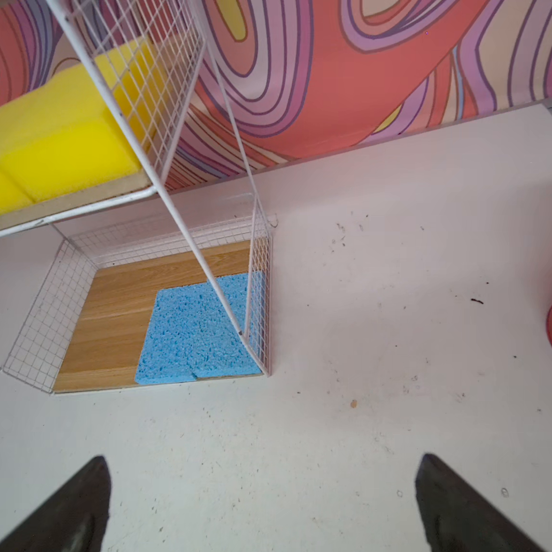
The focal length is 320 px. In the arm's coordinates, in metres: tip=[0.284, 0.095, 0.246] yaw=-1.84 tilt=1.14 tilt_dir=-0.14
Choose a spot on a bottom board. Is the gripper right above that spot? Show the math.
Bottom board: pixel (104, 350)
Spot straight below the gripper: (334, 525)
Gap right in the picture ≈ -0.274 m
Gap up in the picture ≈ 0.189 m
Picture right, in the arm's axes = (cos(yaw), sin(yaw)) = (cos(-1.84), sin(-1.84)) = (-0.266, -0.964)
Picture up, in the arm's axes = (-sin(yaw), cos(yaw)) = (0.964, -0.266)
Move = gap right · picture right + gap up · picture up = -0.274 · (-0.266, -0.964) + 0.189 · (0.964, -0.266) = (0.255, 0.214) m
Goal = tip + move = (0.284, 0.095) + (0.255, 0.214) = (0.539, 0.309) m
Distance to move = √(0.255² + 0.214²) = 0.333 m
Lined up (within 0.02 m)? 0.333 ≥ 0.02, so no
